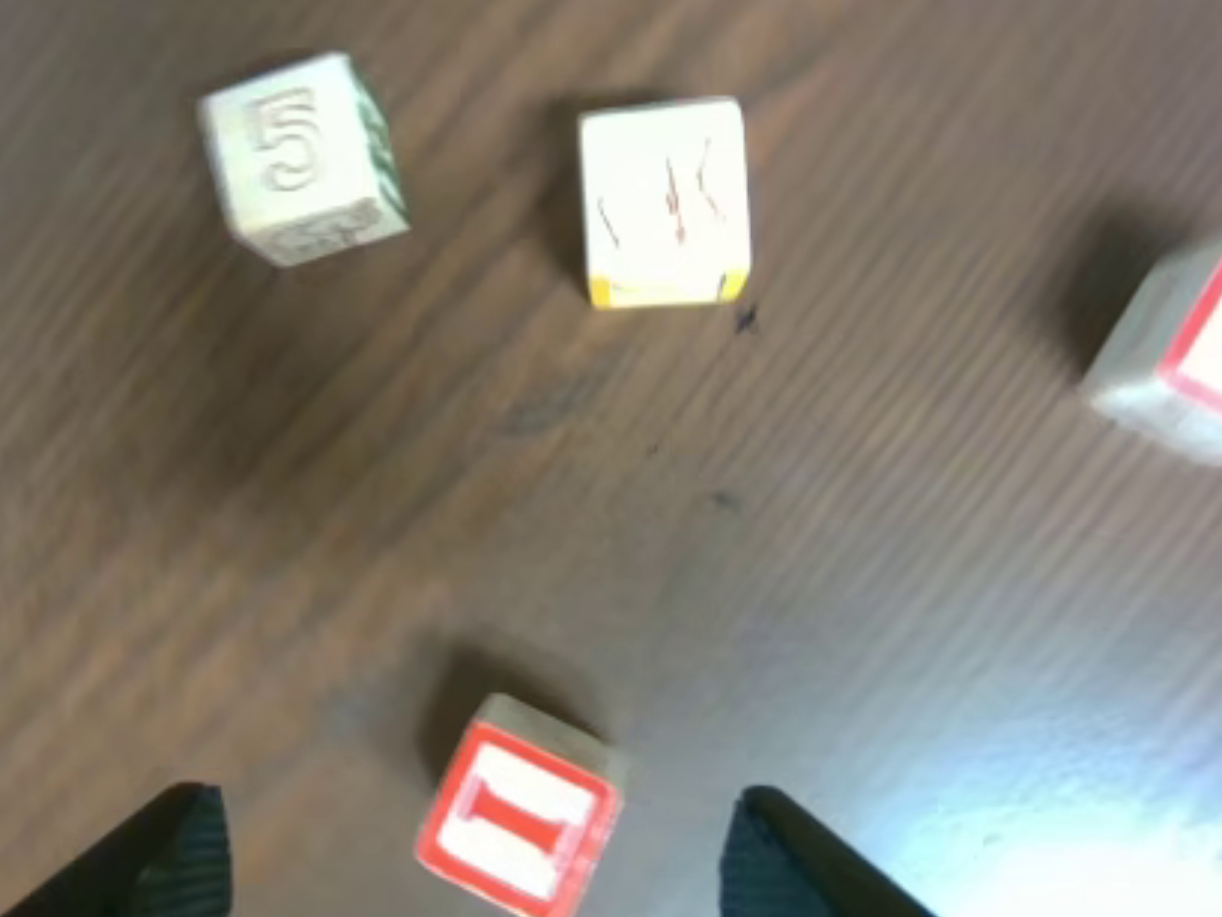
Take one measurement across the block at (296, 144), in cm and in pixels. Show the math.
Real size: about 3.7 cm
Edges: (275, 73), (330, 253)
Apparent size = sqrt((330 - 275)^2 + (253 - 73)^2) = 188 px
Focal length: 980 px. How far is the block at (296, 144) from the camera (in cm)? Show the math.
Depth = focal length * real size / apparent size = 980 * 3.7 / 188 = 19.3 cm
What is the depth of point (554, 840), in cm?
17.9
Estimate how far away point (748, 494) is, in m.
0.204
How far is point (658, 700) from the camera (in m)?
0.206
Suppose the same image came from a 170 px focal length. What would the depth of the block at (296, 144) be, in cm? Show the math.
Depth = focal length * real size / apparent size = 170 * 3.7 / 188 = 3.3 cm
